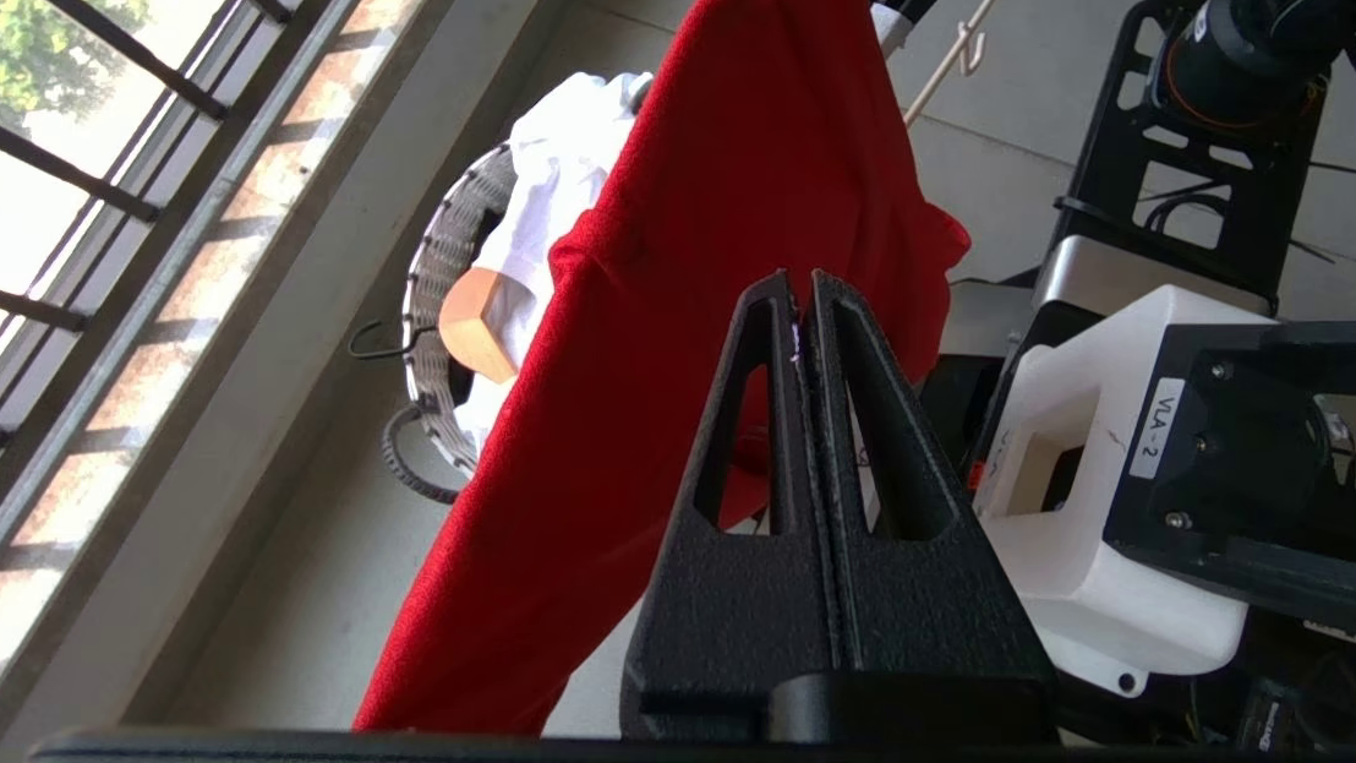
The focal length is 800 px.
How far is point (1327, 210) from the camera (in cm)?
105.5
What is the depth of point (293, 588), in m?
1.060
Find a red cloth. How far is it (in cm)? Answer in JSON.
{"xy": [761, 183], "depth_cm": 19.8}
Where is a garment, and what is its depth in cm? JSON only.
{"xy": [572, 130], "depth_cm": 77.5}
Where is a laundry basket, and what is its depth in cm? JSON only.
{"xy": [474, 203], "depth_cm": 82.6}
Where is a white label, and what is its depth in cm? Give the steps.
Location: (1170, 387)
Endpoints: (1139, 477), (1172, 377)
Span in pixels = sqrt((1172 - 1139)**2 + (477 - 377)**2) = 105 px
Actual span ~ 4.2 cm
Depth = focal length * actual span / span in pixels = 800 * 4.2 / 105 = 32.0 cm
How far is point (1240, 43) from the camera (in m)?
0.511
